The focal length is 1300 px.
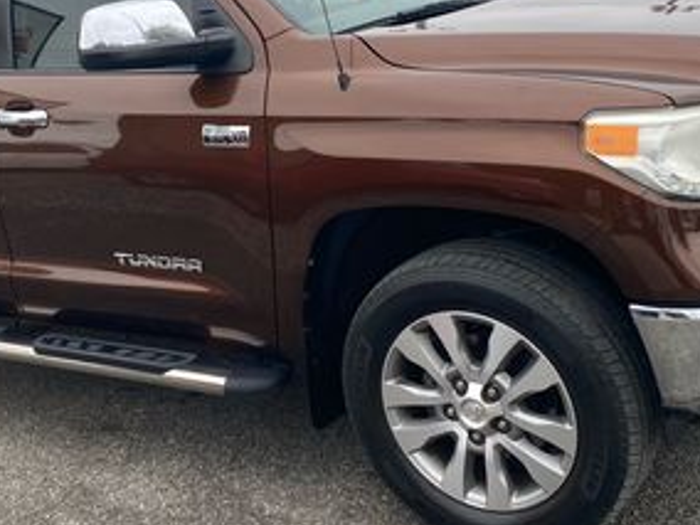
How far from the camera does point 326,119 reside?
3.52 metres

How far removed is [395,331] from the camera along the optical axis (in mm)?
3530

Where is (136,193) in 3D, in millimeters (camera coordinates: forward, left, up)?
(3918, 649, 209)

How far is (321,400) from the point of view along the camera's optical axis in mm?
3924

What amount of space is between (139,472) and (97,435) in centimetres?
40

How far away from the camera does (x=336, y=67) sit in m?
3.56

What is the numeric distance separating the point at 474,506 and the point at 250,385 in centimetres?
73

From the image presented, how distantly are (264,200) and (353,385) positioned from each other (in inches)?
22.5

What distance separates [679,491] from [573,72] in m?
1.33

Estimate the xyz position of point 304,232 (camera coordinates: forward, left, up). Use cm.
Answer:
(365, 13, 8)

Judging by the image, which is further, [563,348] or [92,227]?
[92,227]

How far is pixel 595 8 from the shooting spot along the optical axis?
368 cm

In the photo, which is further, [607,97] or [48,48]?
[48,48]

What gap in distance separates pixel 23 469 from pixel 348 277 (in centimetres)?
140

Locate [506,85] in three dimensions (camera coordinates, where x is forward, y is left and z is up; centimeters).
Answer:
(331, -39, 45)

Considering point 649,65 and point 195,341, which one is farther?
point 195,341

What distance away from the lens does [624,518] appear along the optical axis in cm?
375

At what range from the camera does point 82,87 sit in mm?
4002

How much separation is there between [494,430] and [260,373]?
2.51 ft

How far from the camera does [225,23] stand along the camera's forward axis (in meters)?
3.74

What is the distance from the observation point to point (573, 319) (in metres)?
3.28
